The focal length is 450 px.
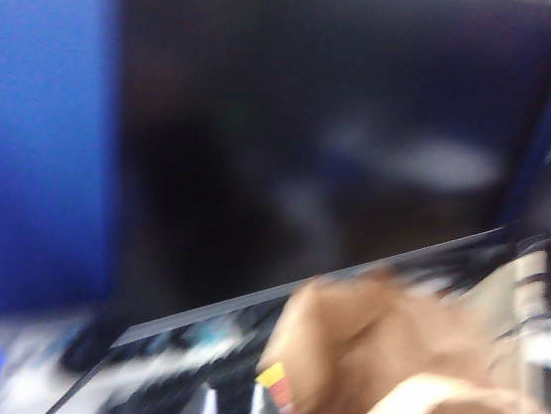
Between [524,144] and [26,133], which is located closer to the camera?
[26,133]

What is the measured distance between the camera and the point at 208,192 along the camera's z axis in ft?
1.396

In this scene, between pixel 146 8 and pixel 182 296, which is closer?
pixel 146 8

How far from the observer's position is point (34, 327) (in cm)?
63.9

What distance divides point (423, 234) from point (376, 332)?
0.359m

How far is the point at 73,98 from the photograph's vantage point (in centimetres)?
50.4

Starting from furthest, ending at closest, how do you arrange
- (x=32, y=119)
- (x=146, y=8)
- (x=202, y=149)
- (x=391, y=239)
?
(x=391, y=239), (x=32, y=119), (x=202, y=149), (x=146, y=8)

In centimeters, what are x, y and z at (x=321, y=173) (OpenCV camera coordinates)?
(5.0, -3.6, 48.8)

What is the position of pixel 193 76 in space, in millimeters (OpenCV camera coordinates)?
(-65, -104, 360)

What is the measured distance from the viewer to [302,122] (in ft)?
1.448

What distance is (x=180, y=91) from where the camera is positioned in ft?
1.182

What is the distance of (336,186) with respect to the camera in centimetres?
51.0

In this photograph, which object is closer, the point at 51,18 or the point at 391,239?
the point at 51,18

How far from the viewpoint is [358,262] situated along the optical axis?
1.984 feet

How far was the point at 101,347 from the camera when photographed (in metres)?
0.537

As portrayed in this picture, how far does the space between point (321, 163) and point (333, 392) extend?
0.784 feet

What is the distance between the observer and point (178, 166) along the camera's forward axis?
39.5 centimetres

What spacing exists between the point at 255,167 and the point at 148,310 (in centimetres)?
18.2

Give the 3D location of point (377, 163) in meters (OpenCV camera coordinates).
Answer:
(0.119, -0.051, 0.527)

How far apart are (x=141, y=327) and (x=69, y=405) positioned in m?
0.170

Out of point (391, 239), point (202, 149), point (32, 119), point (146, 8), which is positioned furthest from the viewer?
point (391, 239)

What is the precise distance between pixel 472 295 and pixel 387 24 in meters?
0.512

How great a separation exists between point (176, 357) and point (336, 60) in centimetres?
41.9
